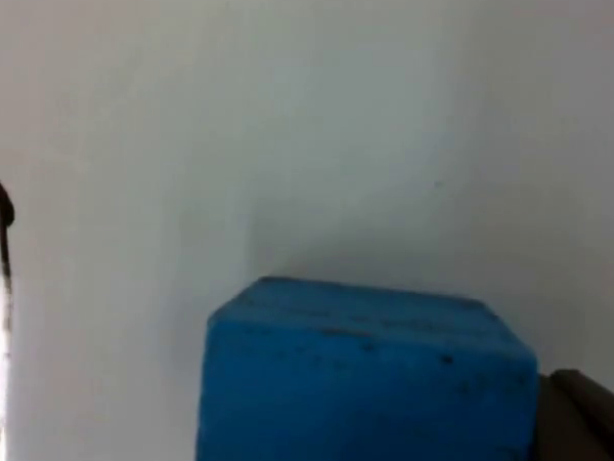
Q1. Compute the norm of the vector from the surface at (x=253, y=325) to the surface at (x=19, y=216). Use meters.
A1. Approximately 0.082 m.

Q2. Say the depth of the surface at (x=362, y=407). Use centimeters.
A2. Depth: 9.5 cm.

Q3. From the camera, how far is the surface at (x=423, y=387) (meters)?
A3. It's roughly 0.094 m from the lens.

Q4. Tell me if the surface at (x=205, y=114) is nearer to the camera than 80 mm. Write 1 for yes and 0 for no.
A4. 0

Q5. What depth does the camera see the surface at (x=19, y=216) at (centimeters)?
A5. Around 15.1 cm.

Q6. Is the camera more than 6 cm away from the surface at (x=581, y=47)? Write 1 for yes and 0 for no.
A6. 1

